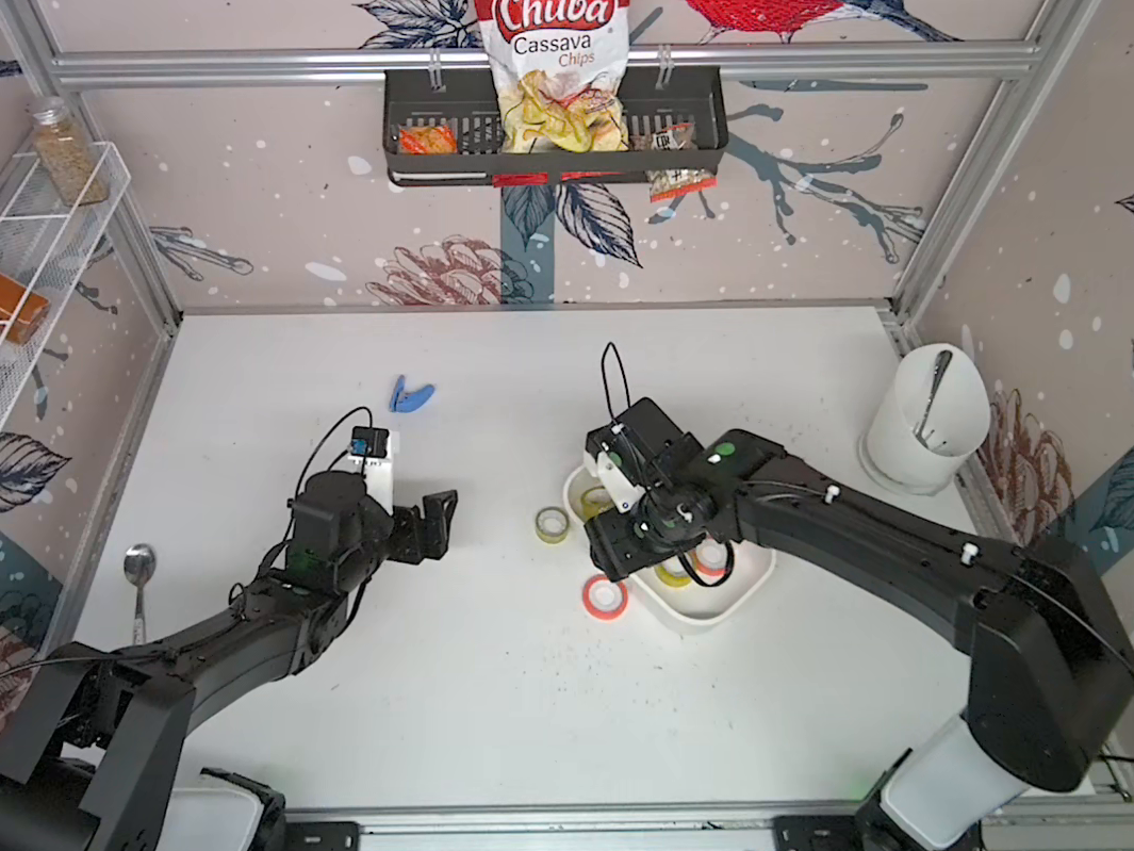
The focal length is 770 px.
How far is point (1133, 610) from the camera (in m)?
0.839
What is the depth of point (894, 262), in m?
1.230
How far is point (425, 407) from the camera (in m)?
1.112
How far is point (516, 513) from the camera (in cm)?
98.3
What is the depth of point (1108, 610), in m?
0.472
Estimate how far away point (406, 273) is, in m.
1.227
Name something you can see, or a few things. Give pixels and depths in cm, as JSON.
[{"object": "blue tape dispenser", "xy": [405, 399], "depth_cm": 109.2}, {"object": "spoon in holder cup", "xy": [940, 367], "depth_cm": 96.4}, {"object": "white utensil holder cup", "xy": [930, 422], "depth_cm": 97.6}]
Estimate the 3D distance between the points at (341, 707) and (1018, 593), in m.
0.662
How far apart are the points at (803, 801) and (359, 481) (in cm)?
56.1
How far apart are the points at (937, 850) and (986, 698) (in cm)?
25.5
